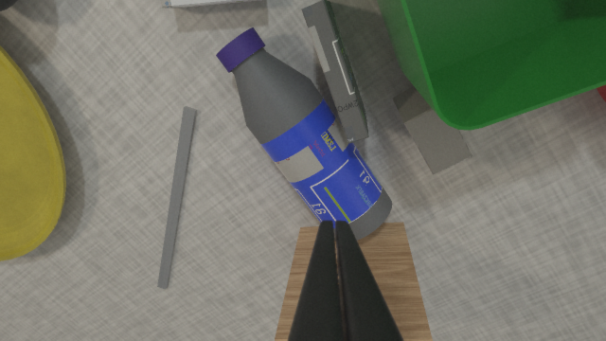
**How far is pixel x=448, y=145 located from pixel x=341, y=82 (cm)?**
7.0

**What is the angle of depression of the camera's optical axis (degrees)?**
64

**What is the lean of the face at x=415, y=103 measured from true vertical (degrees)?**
0

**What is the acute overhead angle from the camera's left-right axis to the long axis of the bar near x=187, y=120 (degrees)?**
73

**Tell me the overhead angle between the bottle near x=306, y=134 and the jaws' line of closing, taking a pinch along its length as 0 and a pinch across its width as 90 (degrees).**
54

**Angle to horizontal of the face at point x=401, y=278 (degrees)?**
90

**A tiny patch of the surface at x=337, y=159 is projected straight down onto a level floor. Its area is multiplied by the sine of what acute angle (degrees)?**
51

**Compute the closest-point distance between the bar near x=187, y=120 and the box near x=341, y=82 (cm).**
11.0

